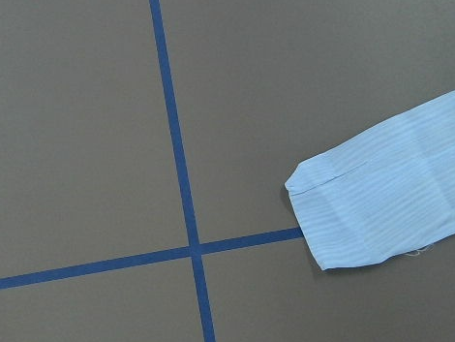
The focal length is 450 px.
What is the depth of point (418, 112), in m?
0.437
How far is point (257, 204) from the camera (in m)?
0.429
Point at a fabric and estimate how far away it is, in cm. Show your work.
Pixel: (416, 181)
Endpoints: (389, 118), (437, 240)
Span in the image = sqrt((437 - 389)^2 + (240 - 118)^2) = 131 px
Real span: about 12.2 cm
Distance from the camera = focal length * real span / span in the image = 450 * 12.2 / 131 = 41.9 cm
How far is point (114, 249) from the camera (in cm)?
42.8
